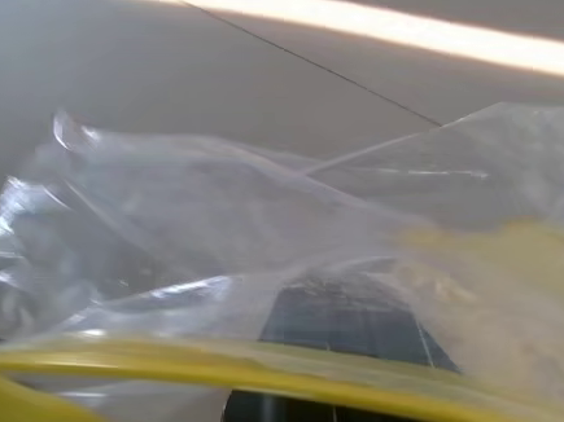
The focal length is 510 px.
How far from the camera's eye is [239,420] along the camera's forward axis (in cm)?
6.2

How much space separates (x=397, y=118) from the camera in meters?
0.208

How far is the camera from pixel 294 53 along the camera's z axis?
10.28 inches

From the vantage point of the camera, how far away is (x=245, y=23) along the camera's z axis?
278 millimetres
